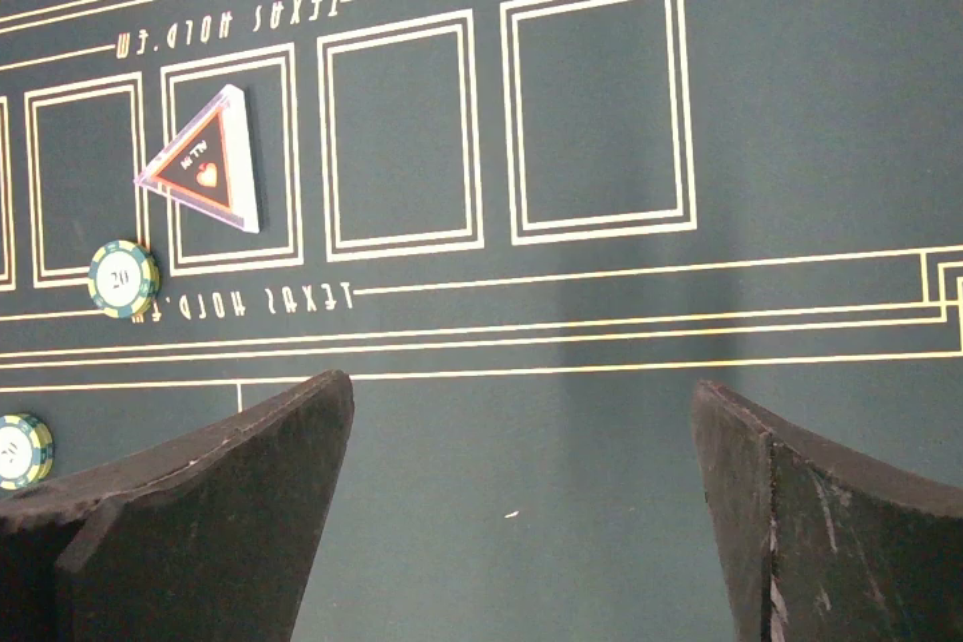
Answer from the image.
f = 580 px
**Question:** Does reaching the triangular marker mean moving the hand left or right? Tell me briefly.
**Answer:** To center on the triangular marker, the arm must translate left.

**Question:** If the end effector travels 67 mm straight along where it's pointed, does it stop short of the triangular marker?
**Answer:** Yes

